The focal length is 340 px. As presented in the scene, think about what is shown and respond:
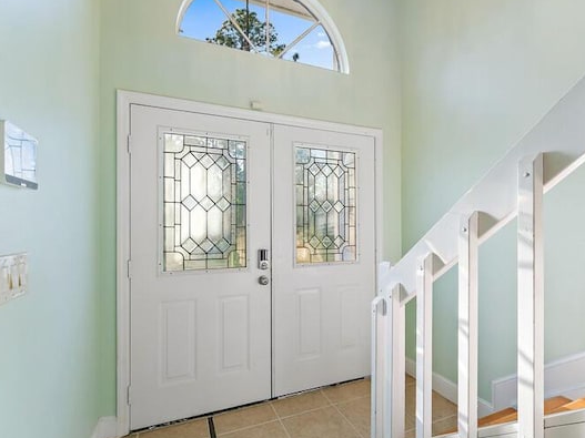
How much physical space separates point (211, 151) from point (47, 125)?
3.66 feet

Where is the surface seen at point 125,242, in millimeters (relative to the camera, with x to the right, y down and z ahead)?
(-1025, 146, 2141)

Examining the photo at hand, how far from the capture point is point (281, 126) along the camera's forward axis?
2541 millimetres

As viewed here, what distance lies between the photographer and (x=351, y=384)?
2.68 m

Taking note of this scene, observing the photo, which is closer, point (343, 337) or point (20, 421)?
point (20, 421)

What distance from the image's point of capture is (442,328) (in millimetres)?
2521

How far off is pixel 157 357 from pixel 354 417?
1.36 m

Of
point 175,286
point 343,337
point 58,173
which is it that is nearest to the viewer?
point 58,173

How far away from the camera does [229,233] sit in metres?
2.39

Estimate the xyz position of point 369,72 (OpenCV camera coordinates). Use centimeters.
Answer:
(66, -125, 286)

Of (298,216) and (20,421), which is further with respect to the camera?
(298,216)

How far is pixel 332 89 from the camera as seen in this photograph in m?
2.73

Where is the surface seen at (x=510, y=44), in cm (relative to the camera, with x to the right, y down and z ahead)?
(137, -109, 205)

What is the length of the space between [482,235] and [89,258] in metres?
1.92

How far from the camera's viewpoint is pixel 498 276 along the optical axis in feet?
6.86

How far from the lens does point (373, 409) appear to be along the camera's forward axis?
4.58 ft

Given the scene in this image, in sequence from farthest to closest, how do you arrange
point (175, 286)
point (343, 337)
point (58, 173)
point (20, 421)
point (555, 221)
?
point (343, 337) > point (175, 286) > point (555, 221) > point (58, 173) > point (20, 421)

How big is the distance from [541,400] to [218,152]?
2147 millimetres

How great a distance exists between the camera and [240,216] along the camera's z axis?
7.95ft

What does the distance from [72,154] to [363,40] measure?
238cm

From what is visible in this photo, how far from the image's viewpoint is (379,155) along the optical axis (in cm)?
286

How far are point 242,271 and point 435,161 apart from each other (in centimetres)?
171
